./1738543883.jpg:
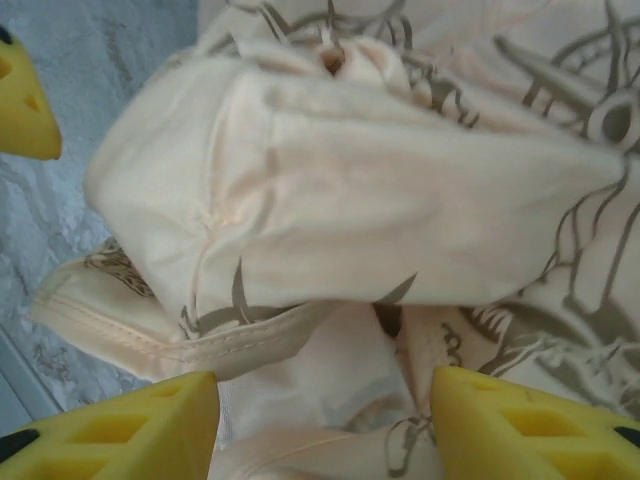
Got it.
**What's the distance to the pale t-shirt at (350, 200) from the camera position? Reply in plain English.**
9.8 cm from the camera.

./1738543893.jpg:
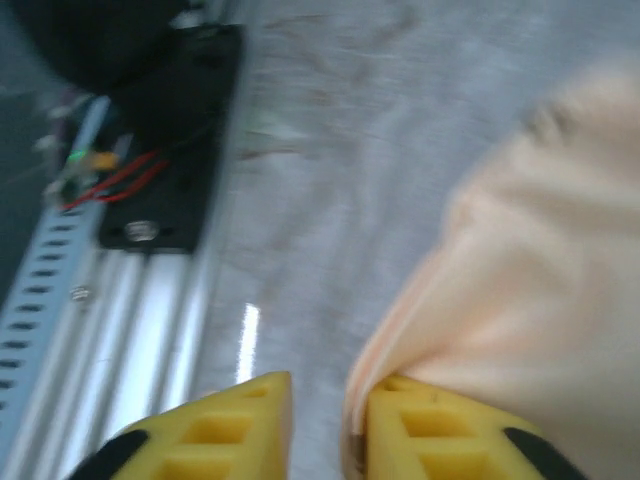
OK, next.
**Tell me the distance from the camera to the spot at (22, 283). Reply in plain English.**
24.5 cm, roughly.

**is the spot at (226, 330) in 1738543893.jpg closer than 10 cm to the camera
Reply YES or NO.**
NO.

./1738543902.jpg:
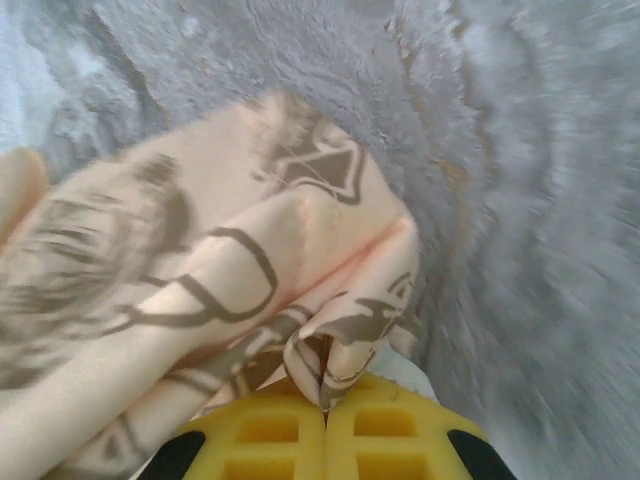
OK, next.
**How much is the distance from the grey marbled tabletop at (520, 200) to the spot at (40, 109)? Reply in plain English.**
It's about 27.2 cm.

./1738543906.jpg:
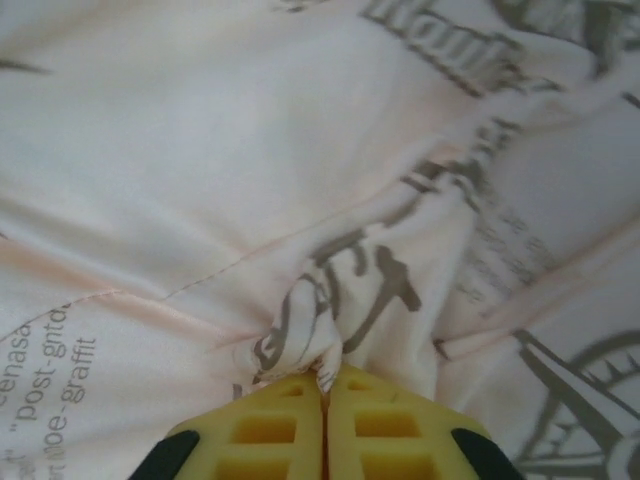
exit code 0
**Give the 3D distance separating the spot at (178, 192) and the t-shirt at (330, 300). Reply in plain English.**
approx 4.6 cm

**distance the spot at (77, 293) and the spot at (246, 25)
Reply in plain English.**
Straight line: 7.8 cm.

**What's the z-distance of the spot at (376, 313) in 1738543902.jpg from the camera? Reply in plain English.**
Maybe 7.1 cm.

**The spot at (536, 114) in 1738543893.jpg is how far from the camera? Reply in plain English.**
It's about 24.5 cm away.

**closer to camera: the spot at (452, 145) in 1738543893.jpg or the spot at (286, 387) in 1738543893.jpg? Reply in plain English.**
It's the spot at (286, 387) in 1738543893.jpg.

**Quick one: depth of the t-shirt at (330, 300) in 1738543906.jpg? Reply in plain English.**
Its depth is about 9.2 cm.

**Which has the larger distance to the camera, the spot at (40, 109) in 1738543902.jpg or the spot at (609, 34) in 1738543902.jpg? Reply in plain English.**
The spot at (40, 109) in 1738543902.jpg is further away.

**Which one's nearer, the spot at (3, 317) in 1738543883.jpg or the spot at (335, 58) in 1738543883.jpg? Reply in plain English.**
The spot at (335, 58) in 1738543883.jpg is nearer.

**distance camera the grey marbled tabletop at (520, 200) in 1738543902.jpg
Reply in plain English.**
I'd estimate 11.6 cm.

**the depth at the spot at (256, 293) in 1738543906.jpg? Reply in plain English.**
It's about 9.6 cm away.

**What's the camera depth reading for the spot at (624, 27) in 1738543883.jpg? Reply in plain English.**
It's 13.8 cm away.

